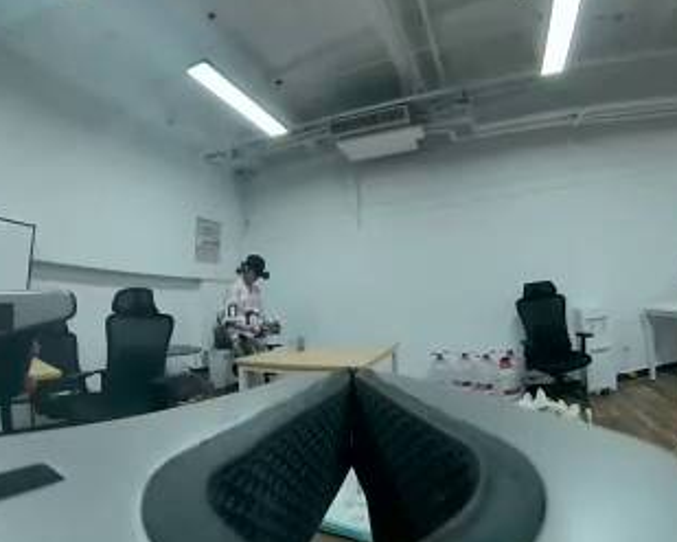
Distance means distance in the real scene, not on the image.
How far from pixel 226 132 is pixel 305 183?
1277mm

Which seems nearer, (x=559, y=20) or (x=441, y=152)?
(x=559, y=20)

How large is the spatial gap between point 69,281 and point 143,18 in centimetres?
242.2

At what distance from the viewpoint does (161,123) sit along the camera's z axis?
3.410 metres

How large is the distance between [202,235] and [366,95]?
271.3 centimetres

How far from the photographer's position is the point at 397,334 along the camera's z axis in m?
3.780

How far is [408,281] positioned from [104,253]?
3.226 metres

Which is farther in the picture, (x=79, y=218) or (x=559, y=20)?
(x=79, y=218)

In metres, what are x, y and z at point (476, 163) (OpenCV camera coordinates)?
(1.616, -1.222, 3.511)

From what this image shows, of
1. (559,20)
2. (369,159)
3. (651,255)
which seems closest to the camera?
(559,20)

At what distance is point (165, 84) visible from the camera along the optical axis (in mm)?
2968

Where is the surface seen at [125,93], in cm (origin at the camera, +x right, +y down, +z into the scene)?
(-233.3, -181.6, 289.8)

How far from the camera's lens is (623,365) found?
2754mm

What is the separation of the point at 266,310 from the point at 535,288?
10.917ft

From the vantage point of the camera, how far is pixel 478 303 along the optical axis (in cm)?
343.5

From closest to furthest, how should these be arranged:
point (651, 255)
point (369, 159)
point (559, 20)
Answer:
point (559, 20)
point (651, 255)
point (369, 159)

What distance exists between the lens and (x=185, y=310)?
12.708 ft

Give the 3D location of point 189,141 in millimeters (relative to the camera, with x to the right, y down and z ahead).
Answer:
(-1942, -1605, 3841)

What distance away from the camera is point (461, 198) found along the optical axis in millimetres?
3567

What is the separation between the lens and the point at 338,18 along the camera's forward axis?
236.0 cm

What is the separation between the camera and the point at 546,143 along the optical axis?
10.423ft

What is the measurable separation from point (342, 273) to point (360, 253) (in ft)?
1.082
